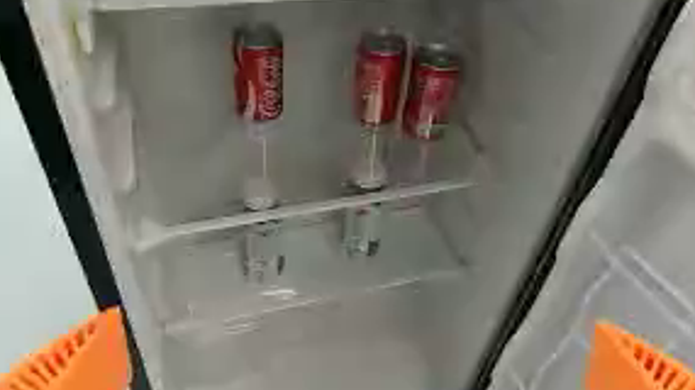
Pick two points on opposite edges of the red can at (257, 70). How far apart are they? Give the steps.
Physical size ≈ 10.9 cm
Endpoints: (257, 23), (257, 120)
Apparent size = 120 - 23 = 97 px
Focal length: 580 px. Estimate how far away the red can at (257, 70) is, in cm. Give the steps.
Distance = focal length × physical size / apparent size = 580 × 10.9 / 97 = 65.2 cm
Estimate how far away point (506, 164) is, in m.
0.665
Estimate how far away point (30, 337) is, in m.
0.874
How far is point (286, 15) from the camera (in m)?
0.706
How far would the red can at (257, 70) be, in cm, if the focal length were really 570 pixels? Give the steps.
Distance = focal length × physical size / apparent size = 570 × 10.9 / 97 = 64.1 cm
